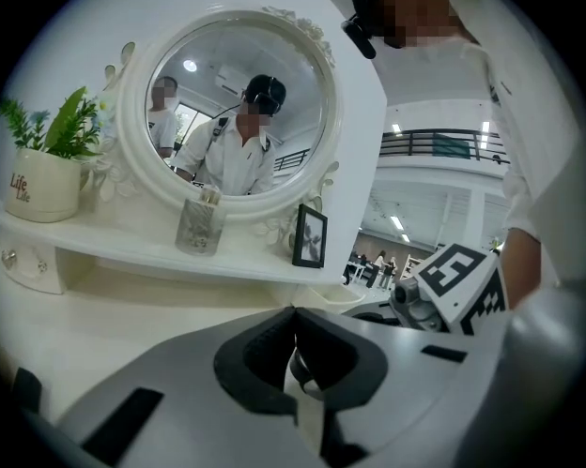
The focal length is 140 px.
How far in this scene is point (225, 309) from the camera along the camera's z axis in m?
0.22

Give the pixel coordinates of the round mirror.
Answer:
[240, 107]

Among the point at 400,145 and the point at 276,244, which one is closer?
the point at 276,244

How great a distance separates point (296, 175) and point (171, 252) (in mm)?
311

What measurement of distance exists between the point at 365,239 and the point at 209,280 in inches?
240.32

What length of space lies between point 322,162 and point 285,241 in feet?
0.81

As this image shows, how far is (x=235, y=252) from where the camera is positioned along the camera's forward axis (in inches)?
10.71

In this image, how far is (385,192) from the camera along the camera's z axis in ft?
9.80

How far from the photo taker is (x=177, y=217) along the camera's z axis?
20.6 centimetres

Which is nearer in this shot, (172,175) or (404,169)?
(172,175)

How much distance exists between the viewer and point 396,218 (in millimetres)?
3789

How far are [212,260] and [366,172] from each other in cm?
73.6

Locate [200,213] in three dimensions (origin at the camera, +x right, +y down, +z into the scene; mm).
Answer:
(-124, -28, 170)

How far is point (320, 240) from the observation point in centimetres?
40.2

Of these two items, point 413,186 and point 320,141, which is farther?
point 413,186

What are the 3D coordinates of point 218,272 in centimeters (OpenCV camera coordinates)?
(-10.2, 5.2, 17.6)

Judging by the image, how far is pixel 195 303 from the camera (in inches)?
7.85

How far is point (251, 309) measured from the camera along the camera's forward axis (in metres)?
0.25
